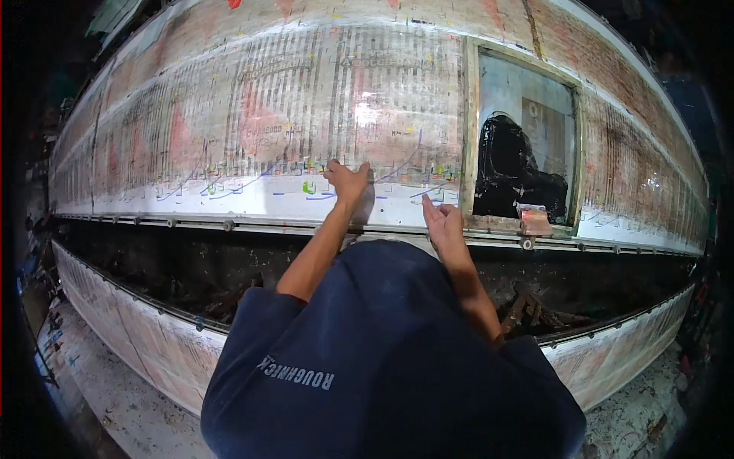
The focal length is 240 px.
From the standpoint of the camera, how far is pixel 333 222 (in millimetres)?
443

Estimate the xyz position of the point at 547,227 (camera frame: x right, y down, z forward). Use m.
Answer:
(0.517, -0.025, 0.565)

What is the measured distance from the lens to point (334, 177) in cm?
52.2

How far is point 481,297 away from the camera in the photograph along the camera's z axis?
0.410m

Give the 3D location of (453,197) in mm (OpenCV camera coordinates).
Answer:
(213, -106, 613)

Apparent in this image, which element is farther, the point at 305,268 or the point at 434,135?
the point at 434,135

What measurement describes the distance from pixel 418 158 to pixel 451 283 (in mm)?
339

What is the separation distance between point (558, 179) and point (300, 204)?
80.6cm

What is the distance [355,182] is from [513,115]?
505 millimetres

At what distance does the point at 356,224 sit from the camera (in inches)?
24.33

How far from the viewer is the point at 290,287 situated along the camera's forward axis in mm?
373

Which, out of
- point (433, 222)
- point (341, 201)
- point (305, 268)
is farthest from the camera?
point (433, 222)

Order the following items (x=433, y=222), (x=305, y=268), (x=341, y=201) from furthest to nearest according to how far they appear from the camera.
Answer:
(x=433, y=222) > (x=341, y=201) > (x=305, y=268)

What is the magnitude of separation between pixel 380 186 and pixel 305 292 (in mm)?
353

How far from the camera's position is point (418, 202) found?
615mm

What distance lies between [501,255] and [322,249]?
141.6 centimetres

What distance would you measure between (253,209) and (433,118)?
57.5cm

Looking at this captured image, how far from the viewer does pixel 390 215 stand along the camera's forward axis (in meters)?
0.632

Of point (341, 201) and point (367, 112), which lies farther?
point (367, 112)

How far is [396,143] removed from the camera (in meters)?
0.584

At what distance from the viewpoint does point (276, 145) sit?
0.586 metres

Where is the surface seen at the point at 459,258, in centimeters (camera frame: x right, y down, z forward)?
(16.9, 4.5, 44.7)
